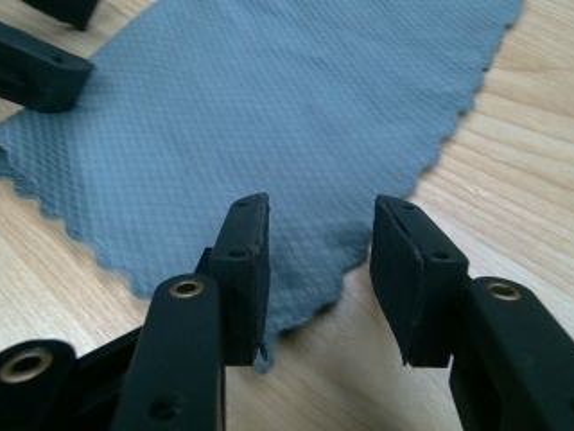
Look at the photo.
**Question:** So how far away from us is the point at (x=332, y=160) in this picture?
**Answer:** 129 millimeters.

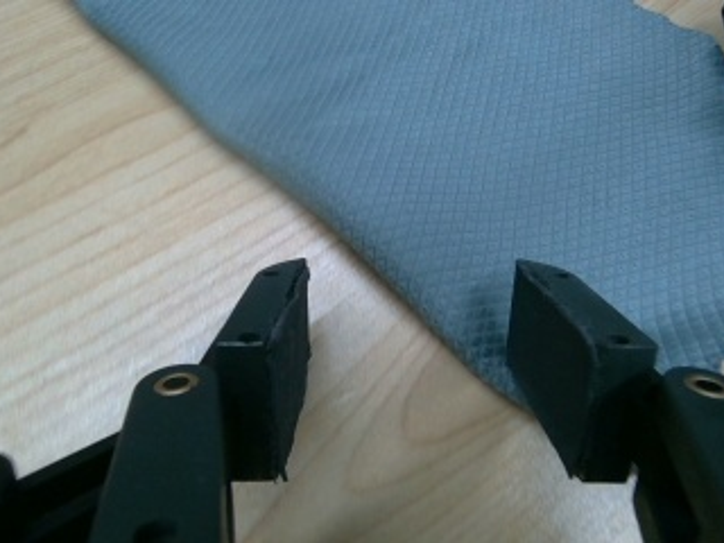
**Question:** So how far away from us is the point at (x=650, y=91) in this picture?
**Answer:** 140 millimeters.

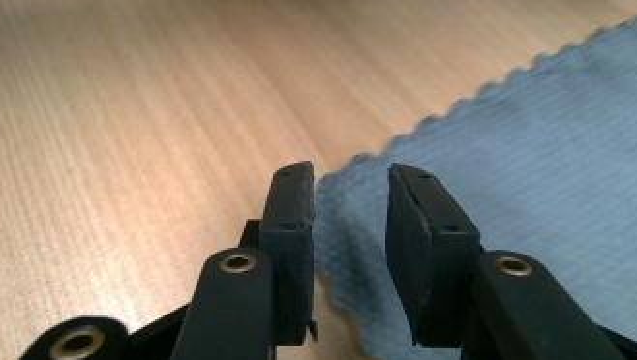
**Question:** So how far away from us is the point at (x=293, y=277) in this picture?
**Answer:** 73 millimeters.

